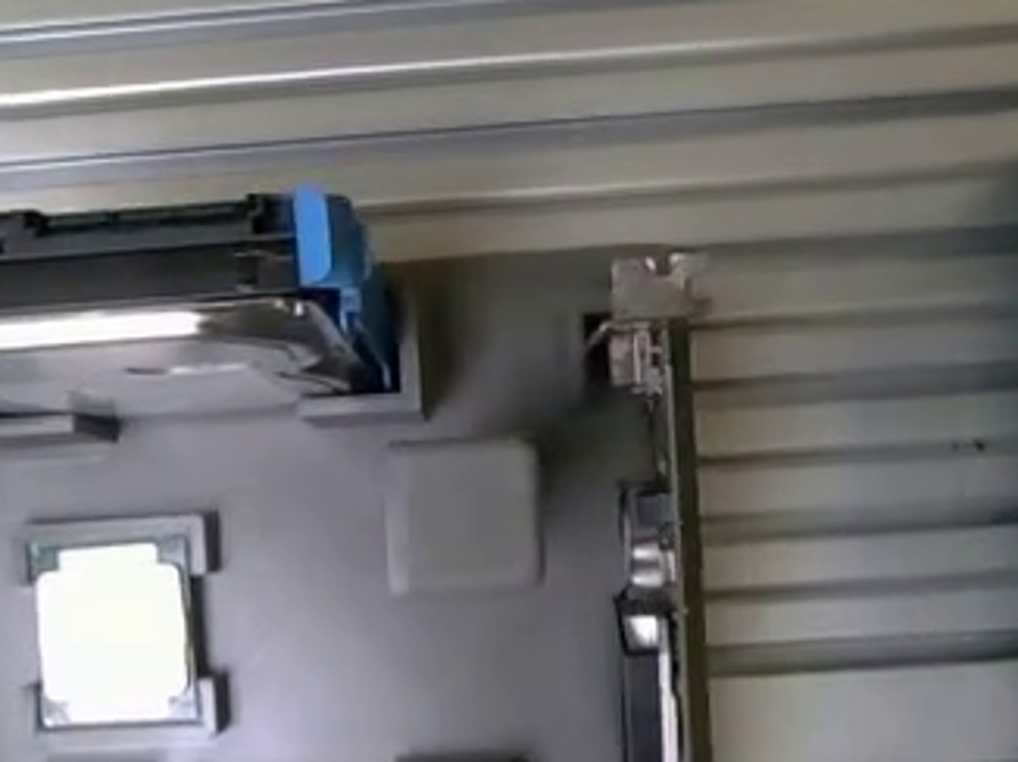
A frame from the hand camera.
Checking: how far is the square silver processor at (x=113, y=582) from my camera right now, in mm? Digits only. 350
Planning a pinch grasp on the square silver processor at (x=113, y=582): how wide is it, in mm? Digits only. 47
